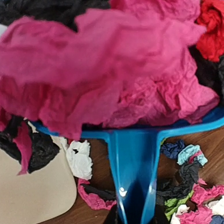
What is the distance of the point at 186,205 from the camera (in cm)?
28.2

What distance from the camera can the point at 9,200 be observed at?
0.265 metres

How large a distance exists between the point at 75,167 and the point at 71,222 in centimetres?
11.5

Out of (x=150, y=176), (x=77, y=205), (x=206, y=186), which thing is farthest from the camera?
(x=77, y=205)

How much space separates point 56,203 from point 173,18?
0.297 meters

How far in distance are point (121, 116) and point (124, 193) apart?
1.46 inches

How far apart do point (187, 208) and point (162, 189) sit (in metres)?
0.050

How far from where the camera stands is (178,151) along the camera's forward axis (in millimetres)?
294

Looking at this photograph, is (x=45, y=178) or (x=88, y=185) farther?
(x=88, y=185)

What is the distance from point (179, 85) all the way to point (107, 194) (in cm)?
26.9

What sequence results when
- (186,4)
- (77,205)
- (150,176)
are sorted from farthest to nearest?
(77,205), (150,176), (186,4)

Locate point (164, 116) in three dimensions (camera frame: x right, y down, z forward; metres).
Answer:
(0.025, 0.002, 0.091)

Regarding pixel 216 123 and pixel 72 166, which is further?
pixel 72 166

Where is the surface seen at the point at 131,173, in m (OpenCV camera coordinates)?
(0.008, 0.026, 0.078)

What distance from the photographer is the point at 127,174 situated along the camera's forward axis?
7.8 cm

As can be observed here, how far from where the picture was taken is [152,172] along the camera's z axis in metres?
0.077

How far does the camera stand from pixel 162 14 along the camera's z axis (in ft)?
0.195

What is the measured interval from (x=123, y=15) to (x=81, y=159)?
299 mm

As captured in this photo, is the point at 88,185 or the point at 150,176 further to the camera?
the point at 88,185

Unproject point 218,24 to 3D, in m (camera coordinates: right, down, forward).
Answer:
(0.045, -0.038, 0.069)

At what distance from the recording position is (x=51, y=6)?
0.211 feet

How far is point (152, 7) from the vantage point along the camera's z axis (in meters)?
0.059

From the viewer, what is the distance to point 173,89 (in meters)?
0.086
